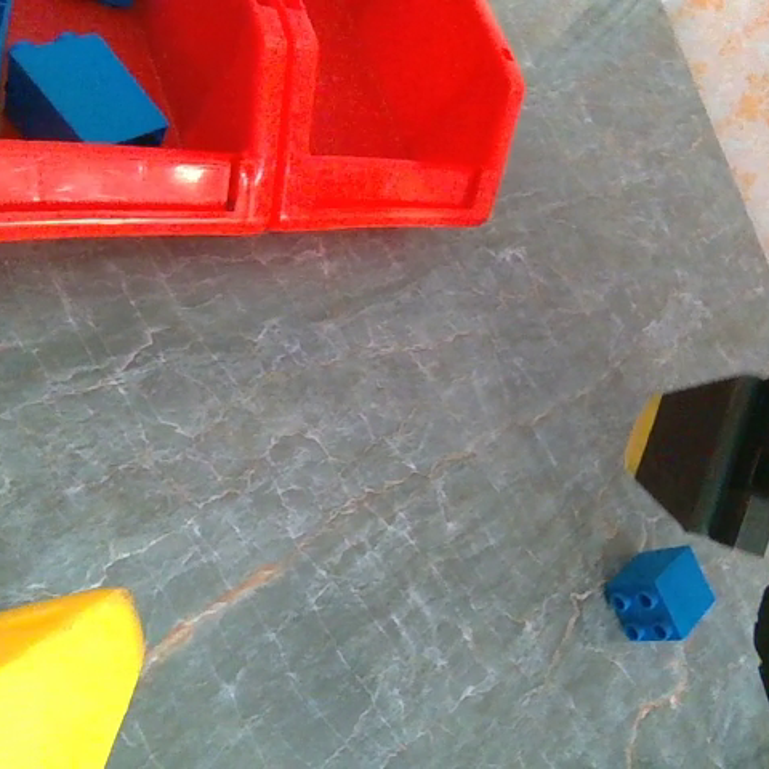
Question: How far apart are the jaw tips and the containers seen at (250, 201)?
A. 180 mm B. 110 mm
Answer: A. 180 mm

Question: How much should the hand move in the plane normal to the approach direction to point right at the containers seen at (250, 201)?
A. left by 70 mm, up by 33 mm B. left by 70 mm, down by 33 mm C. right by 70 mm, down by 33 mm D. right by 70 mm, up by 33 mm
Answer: A. left by 70 mm, up by 33 mm

